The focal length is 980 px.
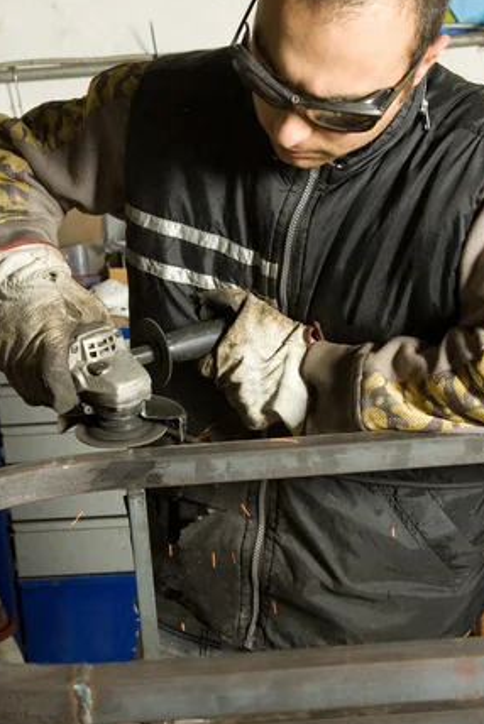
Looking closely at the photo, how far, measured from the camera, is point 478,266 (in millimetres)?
1066

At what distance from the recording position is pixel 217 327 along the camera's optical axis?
1.16 m

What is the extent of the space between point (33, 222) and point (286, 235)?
37cm

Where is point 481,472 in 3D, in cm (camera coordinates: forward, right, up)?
(123, 30, -14)

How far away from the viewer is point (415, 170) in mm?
1098

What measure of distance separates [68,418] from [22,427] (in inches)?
48.3

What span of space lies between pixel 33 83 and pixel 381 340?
1.59 metres

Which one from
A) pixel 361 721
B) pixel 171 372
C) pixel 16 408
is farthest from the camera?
pixel 16 408

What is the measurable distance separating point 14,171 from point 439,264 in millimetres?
622

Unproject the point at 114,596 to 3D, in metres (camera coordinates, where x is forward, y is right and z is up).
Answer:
(2.43, -0.32, -0.58)

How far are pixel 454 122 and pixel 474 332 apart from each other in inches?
9.4

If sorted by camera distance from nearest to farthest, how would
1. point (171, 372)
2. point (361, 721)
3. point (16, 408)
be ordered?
point (361, 721), point (171, 372), point (16, 408)

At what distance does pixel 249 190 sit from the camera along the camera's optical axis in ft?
3.91

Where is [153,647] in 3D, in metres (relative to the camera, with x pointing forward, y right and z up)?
(1.22, -0.11, -0.36)

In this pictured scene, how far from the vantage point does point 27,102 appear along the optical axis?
8.05ft

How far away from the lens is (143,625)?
1.19m

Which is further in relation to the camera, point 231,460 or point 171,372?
point 171,372

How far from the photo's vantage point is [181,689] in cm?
67

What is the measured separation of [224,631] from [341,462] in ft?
1.39

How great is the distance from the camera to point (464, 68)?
2.43 meters

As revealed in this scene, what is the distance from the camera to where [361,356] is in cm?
108

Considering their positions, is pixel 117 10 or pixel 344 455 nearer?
pixel 344 455

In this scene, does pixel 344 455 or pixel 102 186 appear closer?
pixel 344 455
